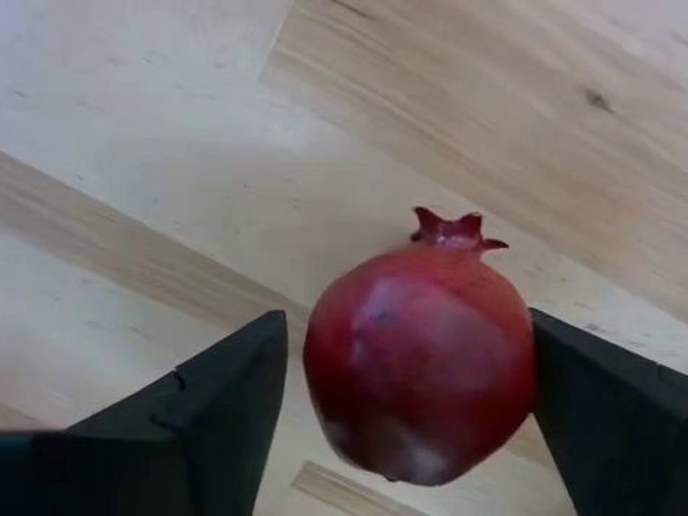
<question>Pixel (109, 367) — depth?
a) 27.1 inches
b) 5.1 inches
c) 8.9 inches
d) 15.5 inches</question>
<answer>b)</answer>
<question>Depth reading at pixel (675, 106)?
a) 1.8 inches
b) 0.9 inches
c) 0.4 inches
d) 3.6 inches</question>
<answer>d)</answer>
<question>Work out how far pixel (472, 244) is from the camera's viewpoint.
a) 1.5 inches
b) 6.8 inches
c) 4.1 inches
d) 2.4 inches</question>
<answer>c)</answer>
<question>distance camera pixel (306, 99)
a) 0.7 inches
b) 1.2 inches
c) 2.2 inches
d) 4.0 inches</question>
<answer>d)</answer>
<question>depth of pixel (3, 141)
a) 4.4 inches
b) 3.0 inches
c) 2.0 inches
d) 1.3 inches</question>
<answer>a)</answer>
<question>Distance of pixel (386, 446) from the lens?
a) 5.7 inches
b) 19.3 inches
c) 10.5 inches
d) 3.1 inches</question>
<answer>d)</answer>
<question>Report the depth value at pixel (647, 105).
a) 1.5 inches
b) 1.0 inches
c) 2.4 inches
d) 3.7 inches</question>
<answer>d)</answer>
